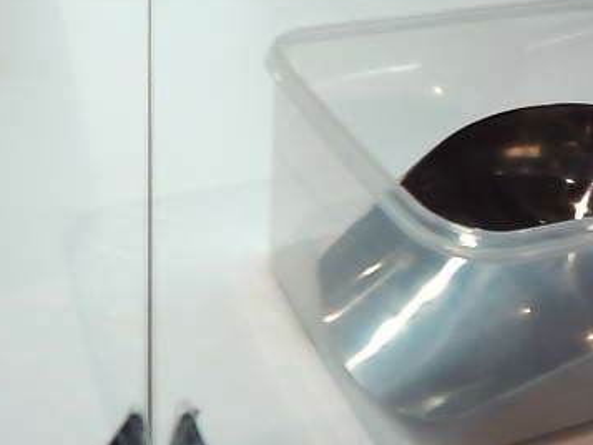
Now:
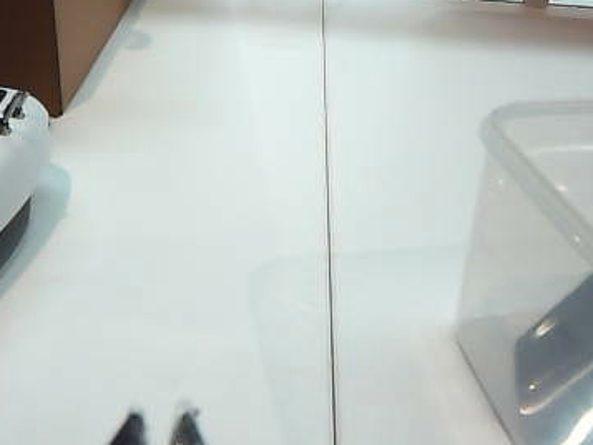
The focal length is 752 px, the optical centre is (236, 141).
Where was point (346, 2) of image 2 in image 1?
out of view
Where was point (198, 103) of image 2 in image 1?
[14, 59]
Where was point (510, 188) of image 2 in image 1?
[298, 113]
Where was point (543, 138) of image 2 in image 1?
[332, 62]
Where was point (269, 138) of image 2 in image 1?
[90, 89]
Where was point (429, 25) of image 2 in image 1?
out of view
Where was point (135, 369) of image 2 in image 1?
out of view
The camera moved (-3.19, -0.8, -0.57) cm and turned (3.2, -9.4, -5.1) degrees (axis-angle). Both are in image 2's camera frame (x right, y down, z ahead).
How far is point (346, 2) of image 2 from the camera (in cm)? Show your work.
Match in image 1: out of view, so can't triangulate
Depth by eye ≈ 70.7 cm
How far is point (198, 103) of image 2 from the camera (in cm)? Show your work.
Match in image 1: (14, 59)
Lens distortion: small
Without the rotation = (14, 59) rotated by (-3.2, 9.4, 5.1) degrees = (150, 90)
Disparity in x = 150 - 198 = -48 px
Pixels from centre = 150 - 236 = -86 px
Depth = (focal length × move right - pixels from centre × move ahead) / disparity = (752 × (-3.19) - (-86) × (-0.57)) / (-48) = (-2398.88 - 49.02) / (-48) = -2447.9 / (-48) = 51.0 cm
